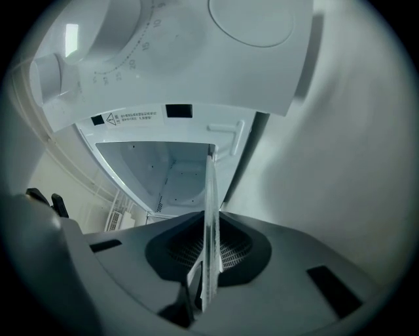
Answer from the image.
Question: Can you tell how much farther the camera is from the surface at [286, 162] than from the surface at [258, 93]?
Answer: ~0.031m

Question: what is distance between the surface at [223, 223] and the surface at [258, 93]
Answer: ~0.107m

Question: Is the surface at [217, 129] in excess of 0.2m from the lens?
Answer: no

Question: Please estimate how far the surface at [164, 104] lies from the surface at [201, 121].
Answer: ~0.034m

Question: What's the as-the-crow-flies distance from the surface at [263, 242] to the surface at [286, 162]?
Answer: ~0.063m

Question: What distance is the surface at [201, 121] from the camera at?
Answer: ~0.082m

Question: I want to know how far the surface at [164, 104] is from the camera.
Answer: ~0.069m

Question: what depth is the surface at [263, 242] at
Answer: ~0.051m

